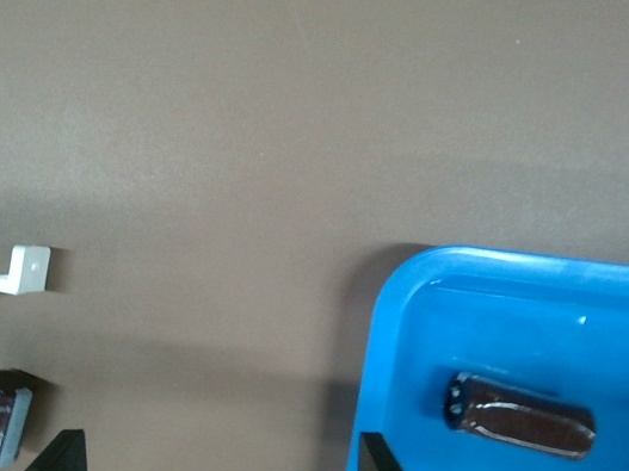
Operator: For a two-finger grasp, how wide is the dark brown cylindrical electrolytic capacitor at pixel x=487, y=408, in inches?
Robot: about 1.0 inches
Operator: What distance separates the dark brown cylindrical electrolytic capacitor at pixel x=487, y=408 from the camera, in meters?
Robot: about 0.218 meters
